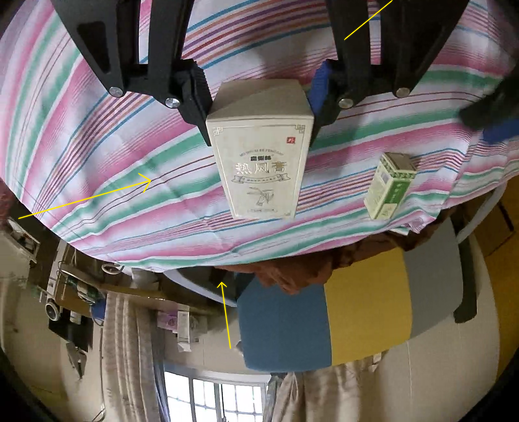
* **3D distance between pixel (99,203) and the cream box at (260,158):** 9.7 inches
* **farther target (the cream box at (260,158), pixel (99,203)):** Pixel (99,203)
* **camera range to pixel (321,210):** 9.2 inches
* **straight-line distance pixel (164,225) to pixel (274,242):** 6.2 inches
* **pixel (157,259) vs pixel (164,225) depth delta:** 3.1 inches
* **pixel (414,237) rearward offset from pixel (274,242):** 6.9 inches
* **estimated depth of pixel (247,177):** 4.3 inches
